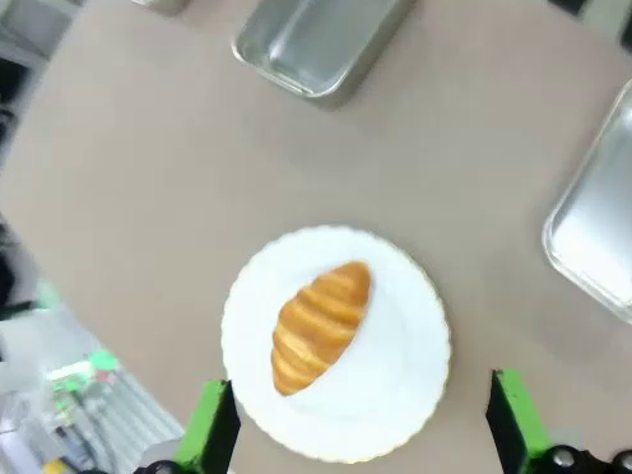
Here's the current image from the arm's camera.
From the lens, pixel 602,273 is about 34.5 cm away.
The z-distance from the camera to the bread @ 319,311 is 39.9 cm.
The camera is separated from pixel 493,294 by 38.0 cm.
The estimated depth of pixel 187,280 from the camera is 48.6 cm.
